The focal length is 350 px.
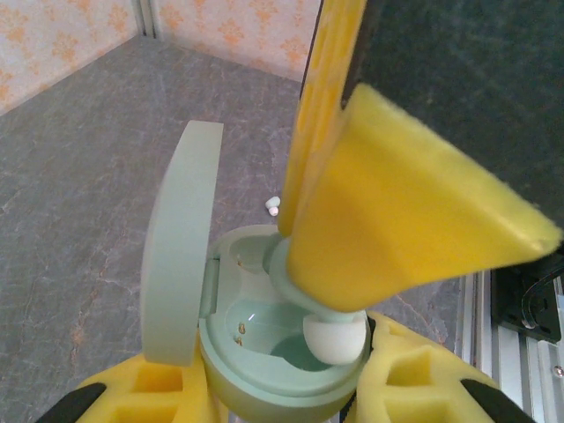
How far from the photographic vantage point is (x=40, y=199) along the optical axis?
17.26 inches

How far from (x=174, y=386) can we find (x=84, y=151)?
1.703 ft

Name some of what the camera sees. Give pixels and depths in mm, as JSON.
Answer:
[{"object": "pale green charging case", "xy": [256, 352], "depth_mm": 68}, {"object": "wireless bluetooth earbuds", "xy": [335, 338], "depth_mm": 70}]

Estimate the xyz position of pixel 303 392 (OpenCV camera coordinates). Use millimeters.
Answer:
(5, 33, 64)

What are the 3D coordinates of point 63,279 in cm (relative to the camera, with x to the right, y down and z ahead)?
(-23.2, 7.3, 37.3)

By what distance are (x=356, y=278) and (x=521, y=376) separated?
0.41 meters

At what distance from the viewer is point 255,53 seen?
28.73 inches

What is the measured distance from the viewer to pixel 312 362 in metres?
0.07

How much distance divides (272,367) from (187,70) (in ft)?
2.27

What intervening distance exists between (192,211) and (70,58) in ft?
2.40

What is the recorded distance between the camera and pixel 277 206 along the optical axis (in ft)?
1.50

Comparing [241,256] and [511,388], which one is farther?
[511,388]

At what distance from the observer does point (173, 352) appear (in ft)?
0.21

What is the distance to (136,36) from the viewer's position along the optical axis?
2.409 ft

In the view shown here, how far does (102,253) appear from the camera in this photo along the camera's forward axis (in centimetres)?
39.8

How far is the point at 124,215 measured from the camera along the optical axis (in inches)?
17.10

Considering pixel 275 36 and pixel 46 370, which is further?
pixel 275 36

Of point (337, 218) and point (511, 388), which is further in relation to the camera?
point (511, 388)
